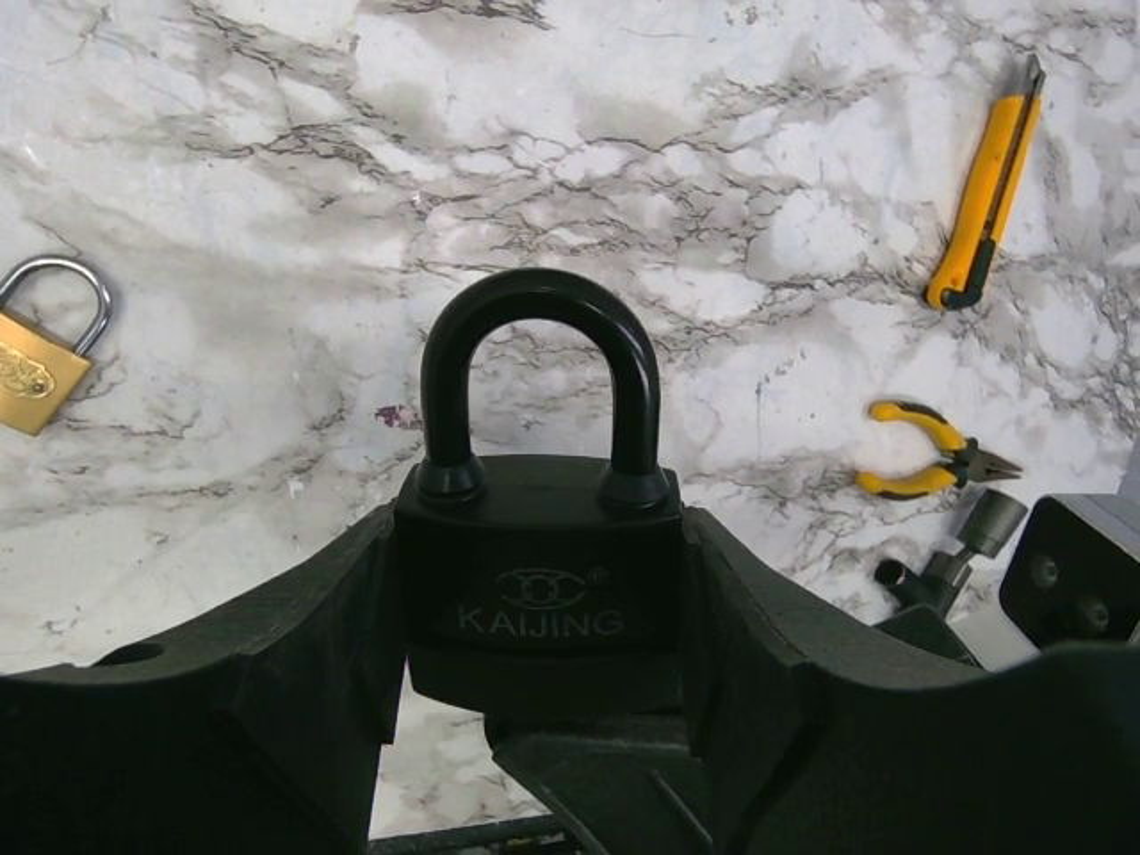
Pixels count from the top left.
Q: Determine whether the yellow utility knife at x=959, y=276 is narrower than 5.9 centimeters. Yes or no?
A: yes
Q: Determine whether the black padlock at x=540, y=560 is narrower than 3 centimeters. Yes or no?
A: no
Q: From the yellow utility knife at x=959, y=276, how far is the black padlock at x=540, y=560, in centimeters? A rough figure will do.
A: 37 centimeters
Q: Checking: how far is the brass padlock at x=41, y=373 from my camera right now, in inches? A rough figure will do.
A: 9 inches
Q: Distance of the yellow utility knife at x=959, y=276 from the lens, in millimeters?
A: 397 millimeters
